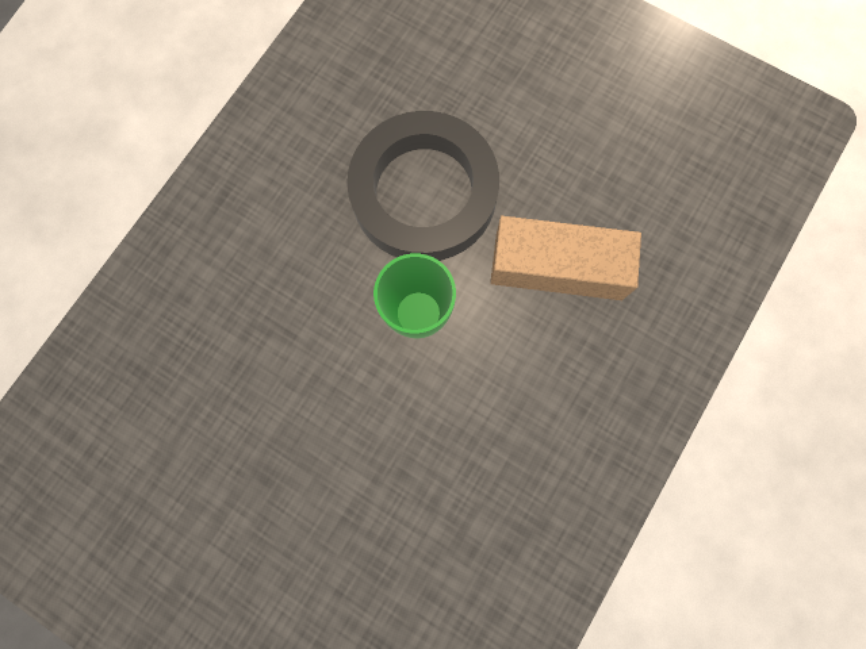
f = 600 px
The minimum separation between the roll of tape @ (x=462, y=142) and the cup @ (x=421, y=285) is 0.7 inches.
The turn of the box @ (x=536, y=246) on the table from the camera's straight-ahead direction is 78 deg.
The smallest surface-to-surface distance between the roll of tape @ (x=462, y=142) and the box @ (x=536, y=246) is 0.3 inches.
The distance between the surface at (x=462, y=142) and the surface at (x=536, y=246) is 4.1 inches.
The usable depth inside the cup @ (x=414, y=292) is 2.4 inches.
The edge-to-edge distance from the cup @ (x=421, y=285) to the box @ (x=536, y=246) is 1.3 inches.
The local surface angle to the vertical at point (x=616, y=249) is 90 deg.
